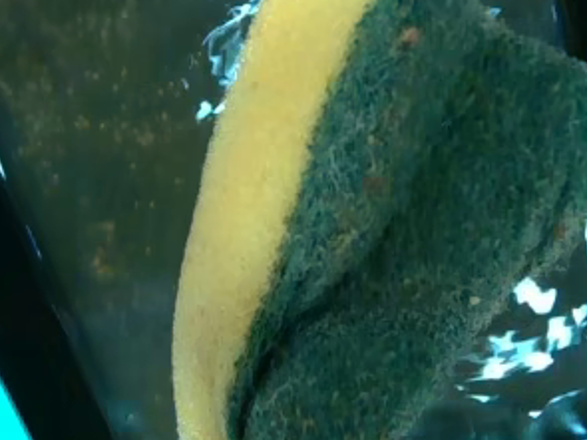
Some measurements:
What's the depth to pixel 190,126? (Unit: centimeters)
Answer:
Looks like 19.4 centimeters.
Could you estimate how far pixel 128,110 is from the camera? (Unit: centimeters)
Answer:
The camera is 19.5 centimeters from pixel 128,110.
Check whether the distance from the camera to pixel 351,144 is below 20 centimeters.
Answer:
yes
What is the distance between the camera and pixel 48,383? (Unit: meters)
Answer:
The depth is 0.207 meters.
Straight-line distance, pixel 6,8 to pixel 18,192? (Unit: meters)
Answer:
That's roughly 0.055 meters.
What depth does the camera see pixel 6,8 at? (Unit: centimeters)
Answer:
Looks like 18.9 centimeters.
